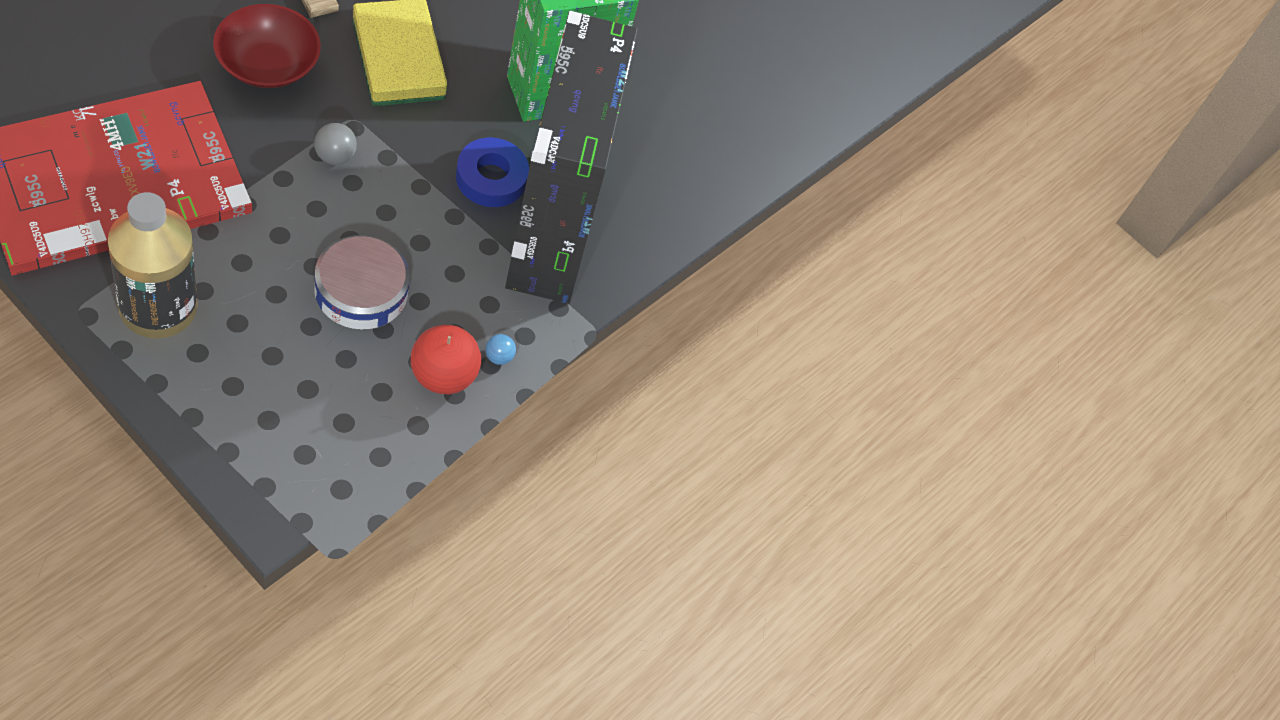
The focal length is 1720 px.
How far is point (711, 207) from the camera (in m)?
1.70
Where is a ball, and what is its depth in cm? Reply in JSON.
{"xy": [335, 143], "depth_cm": 161.5}
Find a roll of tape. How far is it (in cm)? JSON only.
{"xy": [489, 187], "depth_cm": 164.2}
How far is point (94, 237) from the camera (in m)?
1.54
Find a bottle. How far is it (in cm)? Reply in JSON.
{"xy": [153, 268], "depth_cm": 142.9}
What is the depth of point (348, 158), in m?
1.63
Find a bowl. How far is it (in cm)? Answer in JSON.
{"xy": [266, 45], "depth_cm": 169.9}
